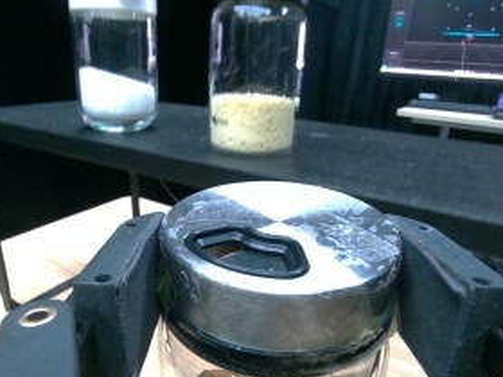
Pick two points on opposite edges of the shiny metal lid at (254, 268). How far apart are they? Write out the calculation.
Actual size ~ 4.6 cm
Opposite edges: (167, 268), (397, 268)
Size in the image = 397 - 167 = 230 px
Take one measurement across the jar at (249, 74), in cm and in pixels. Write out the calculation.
Actual size ~ 5.5 cm
Opposite edges: (209, 72), (300, 77)
Size in the image = sqrt((300 - 209)**2 + (77 - 72)**2) = 91 px
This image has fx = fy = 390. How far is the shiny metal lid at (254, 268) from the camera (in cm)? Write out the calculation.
Depth = focal length * actual size / size in the image = 390 * 4.6 / 230 = 7.8 cm
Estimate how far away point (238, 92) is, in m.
0.227
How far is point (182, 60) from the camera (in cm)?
152.6
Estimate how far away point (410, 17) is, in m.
1.580
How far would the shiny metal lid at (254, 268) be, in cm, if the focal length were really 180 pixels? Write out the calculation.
Depth = focal length * actual size / size in the image = 180 * 4.6 / 230 = 3.6 cm
